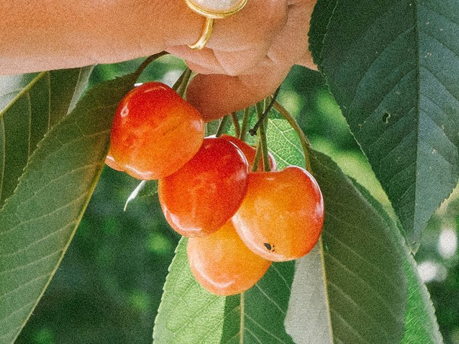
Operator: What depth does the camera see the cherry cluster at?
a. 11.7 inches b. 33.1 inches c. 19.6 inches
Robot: a
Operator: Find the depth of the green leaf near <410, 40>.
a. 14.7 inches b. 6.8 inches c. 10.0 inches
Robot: c
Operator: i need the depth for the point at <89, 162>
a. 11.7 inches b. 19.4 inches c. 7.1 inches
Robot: a
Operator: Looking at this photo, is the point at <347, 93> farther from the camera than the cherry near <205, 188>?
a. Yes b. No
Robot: b
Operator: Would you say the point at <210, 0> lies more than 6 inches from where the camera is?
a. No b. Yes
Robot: b
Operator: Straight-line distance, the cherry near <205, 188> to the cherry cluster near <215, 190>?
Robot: 0.1 inches
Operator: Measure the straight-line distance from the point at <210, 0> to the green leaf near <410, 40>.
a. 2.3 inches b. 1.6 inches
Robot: b
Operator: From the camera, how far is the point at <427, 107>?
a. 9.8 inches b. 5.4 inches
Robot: a
